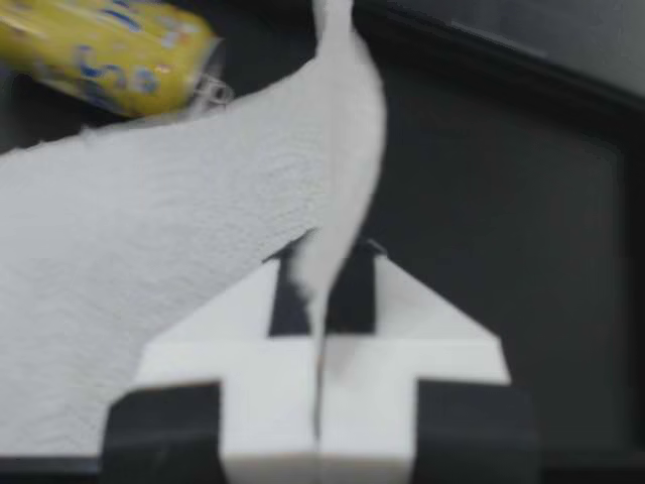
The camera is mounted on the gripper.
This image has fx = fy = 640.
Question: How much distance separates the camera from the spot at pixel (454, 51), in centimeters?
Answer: 49.7 cm

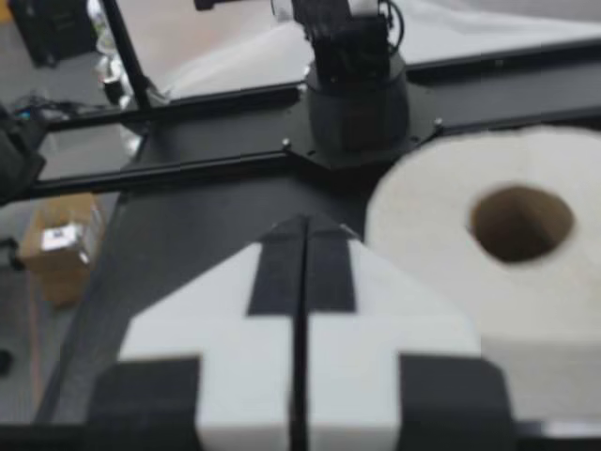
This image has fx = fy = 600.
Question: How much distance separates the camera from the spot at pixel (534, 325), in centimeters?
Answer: 21.2 cm

